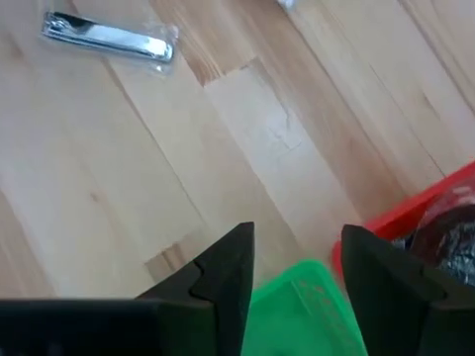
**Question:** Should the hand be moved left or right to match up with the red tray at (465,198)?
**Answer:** right

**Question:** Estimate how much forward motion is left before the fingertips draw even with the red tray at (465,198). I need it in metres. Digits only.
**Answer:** 0.061

